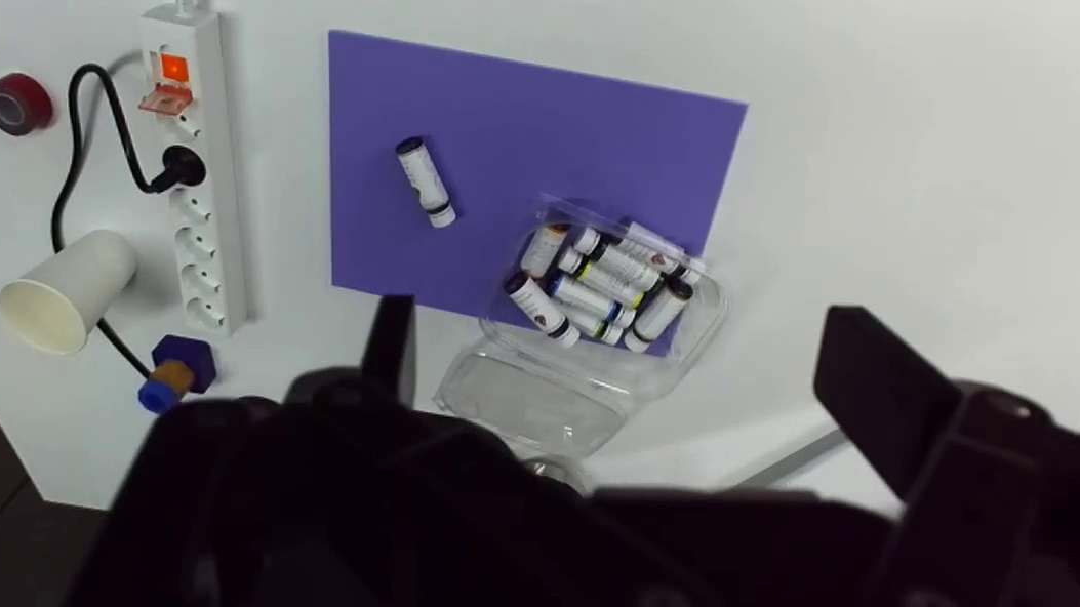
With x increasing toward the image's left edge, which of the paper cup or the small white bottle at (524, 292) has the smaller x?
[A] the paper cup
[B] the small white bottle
B
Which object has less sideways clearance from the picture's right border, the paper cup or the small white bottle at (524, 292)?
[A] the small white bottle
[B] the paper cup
A
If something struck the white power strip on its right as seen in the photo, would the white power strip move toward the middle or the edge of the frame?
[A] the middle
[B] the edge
B
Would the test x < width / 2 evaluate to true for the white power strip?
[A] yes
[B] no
A
